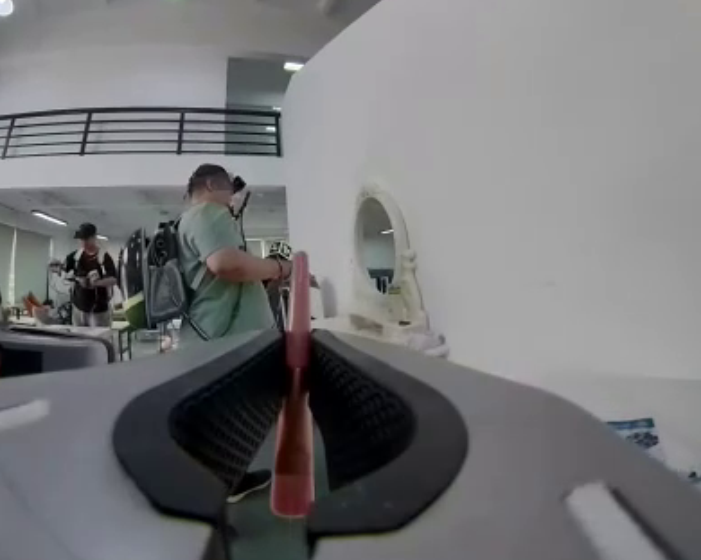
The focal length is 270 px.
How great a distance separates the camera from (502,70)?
71.2cm

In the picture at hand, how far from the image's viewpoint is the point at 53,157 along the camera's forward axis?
220.1 cm

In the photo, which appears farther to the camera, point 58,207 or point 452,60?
point 58,207

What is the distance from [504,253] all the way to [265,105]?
562.0 cm

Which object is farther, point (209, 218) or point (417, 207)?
point (417, 207)

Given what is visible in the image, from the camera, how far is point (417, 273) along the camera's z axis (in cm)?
135.3

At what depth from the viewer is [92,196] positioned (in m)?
2.956

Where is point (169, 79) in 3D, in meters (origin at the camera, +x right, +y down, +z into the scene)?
(-2.833, -3.057, 2.890)

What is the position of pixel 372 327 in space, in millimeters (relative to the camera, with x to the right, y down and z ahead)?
(123, 259, 1526)

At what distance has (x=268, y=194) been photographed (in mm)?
4053

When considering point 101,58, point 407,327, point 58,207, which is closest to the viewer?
point 407,327

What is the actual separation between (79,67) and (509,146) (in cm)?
583.6

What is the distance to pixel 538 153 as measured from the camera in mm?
711

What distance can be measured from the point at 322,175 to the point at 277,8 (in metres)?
4.486

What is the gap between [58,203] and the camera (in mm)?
3002

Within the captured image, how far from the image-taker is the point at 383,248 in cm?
167.1

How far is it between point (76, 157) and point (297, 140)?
3.286 m

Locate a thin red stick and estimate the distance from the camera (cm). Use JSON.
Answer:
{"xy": [293, 372], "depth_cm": 11.1}
